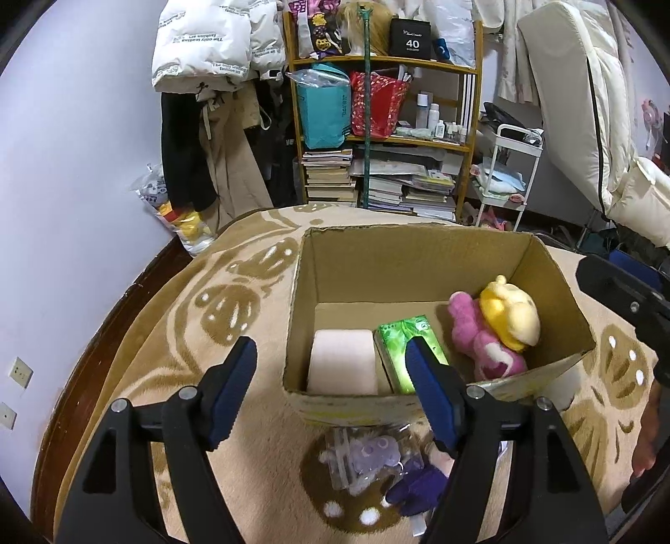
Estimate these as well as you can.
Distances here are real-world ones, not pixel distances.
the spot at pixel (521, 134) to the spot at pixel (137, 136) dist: 1402mm
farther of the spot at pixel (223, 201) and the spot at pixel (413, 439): The spot at pixel (223, 201)
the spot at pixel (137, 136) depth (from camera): 691mm
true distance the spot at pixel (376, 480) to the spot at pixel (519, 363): 162mm
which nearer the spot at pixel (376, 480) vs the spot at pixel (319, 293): The spot at pixel (376, 480)
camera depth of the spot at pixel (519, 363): 176mm
